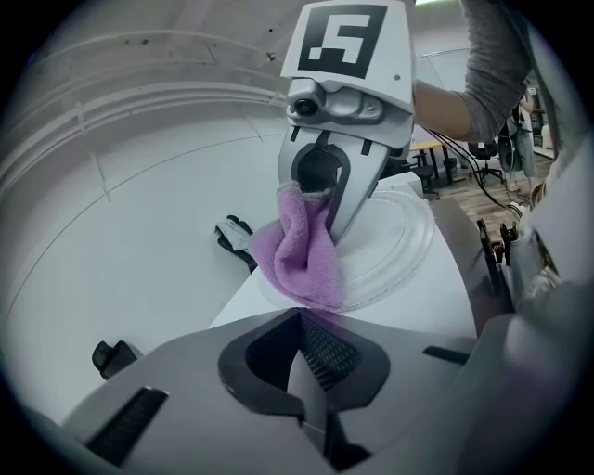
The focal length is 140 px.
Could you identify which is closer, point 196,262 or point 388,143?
point 388,143

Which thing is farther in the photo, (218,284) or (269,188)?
(269,188)

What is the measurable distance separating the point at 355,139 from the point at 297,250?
9.9 cm

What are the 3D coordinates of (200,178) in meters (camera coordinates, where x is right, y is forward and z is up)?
(-1.211, 1.465, 0.751)

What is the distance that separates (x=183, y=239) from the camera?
1277 mm

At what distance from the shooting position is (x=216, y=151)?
1650 millimetres

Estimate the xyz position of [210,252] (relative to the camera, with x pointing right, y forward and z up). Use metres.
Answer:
(-1.013, 1.477, -0.165)

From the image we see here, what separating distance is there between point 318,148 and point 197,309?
1.839 metres

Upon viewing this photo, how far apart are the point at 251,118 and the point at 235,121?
1.421 ft

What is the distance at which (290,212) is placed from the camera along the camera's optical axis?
4.23 inches

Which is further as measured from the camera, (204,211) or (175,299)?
(204,211)

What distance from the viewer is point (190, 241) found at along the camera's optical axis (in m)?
1.334

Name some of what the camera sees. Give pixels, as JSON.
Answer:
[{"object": "glass plate", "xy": [394, 251]}]

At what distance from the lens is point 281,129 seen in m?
2.740

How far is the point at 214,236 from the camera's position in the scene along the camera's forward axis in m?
1.541

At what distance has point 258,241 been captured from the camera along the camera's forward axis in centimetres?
12.3

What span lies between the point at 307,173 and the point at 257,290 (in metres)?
0.168

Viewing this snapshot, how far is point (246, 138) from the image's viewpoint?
80.64 inches
